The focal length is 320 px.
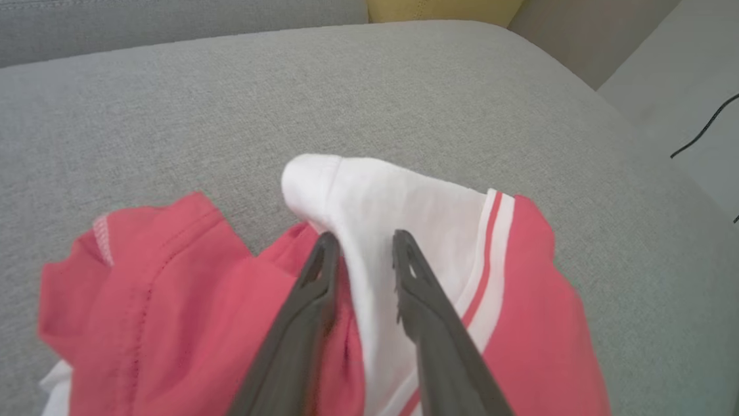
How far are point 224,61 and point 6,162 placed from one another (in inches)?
5.92

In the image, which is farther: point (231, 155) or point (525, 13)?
point (525, 13)

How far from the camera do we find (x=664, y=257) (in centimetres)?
27.7

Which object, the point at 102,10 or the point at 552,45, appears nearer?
the point at 102,10

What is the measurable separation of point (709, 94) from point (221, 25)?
3.148ft

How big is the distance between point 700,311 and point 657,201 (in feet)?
0.381

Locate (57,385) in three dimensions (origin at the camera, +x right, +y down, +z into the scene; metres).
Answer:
(-0.112, 0.064, 0.106)

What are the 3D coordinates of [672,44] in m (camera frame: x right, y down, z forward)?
(0.665, -0.360, 0.685)

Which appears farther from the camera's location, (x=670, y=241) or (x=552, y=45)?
(x=552, y=45)

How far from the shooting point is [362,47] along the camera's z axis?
319 mm

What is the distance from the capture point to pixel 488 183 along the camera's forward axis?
24.5 centimetres

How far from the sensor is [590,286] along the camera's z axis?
0.225 metres

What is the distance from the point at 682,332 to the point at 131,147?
401mm

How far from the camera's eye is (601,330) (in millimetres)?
208

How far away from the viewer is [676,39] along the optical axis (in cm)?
67.7

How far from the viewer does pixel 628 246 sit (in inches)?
10.41

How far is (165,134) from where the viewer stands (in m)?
0.188
